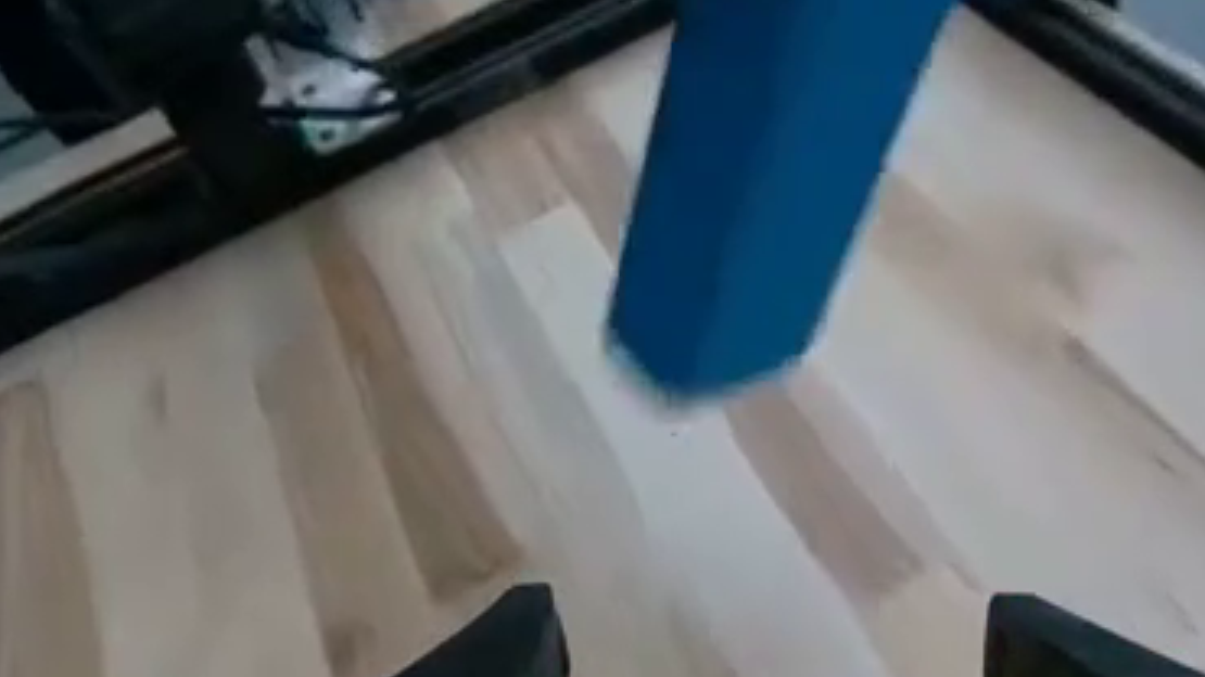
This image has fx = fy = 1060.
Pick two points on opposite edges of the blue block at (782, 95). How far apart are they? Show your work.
Physical span ≈ 2.3 cm
Endpoints: (676, 46), (888, 145)
Span in pixels = sqrt((888 - 676)^2 + (145 - 46)^2) = 234 px
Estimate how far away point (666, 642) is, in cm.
36.4
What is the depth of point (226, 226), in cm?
56.9
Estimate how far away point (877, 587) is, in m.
0.357
